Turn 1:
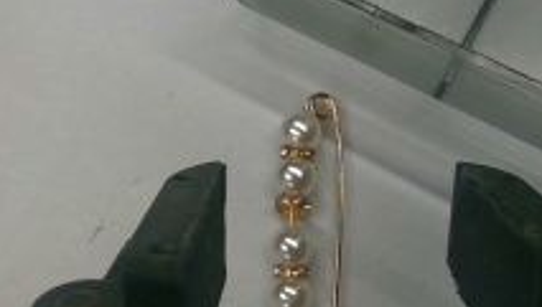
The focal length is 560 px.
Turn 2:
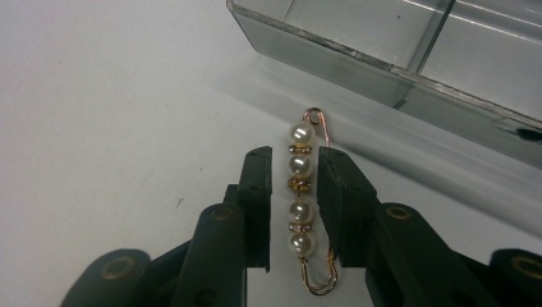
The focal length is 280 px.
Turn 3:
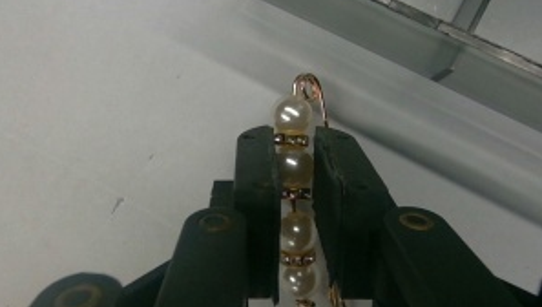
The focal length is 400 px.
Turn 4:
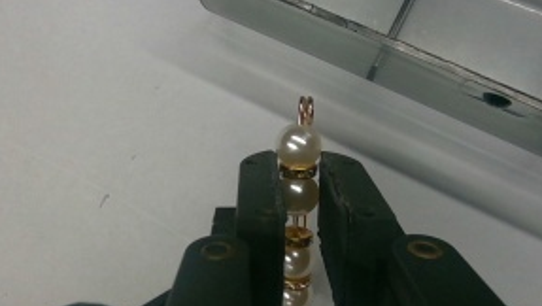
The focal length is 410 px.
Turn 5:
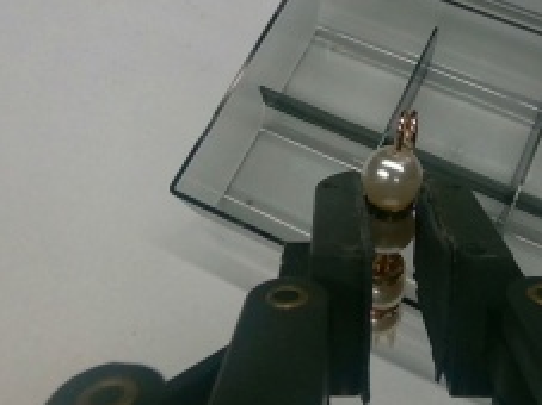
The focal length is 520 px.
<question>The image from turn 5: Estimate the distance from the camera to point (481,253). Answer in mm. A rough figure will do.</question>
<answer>About 75 millimeters</answer>
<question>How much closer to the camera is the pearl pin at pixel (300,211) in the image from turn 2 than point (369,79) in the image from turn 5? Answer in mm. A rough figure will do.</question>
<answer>142 millimeters</answer>
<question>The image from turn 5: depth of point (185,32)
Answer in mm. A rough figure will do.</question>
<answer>About 277 millimeters</answer>
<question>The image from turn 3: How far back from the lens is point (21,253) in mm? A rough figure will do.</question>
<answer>About 133 millimeters</answer>
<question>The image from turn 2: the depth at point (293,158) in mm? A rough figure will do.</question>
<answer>About 105 millimeters</answer>
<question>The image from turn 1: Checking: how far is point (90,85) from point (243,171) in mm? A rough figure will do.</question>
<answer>About 56 millimeters</answer>
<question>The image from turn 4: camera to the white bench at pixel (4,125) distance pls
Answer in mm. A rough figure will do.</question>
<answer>About 159 millimeters</answer>
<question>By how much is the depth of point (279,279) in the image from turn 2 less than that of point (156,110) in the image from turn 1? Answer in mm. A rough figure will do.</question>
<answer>45 millimeters</answer>
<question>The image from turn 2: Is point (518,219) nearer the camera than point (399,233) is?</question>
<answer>No</answer>
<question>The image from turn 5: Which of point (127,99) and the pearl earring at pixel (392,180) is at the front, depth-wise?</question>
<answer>The pearl earring at pixel (392,180)</answer>
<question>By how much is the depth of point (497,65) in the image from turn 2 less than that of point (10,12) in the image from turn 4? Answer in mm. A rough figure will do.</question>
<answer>56 millimeters</answer>
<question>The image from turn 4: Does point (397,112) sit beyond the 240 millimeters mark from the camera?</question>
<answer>No</answer>
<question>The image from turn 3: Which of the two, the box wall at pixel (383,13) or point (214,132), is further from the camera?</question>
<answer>Point (214,132)</answer>
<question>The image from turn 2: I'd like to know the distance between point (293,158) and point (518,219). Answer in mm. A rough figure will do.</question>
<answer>About 89 millimeters</answer>
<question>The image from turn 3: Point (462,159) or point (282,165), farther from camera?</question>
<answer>Point (462,159)</answer>
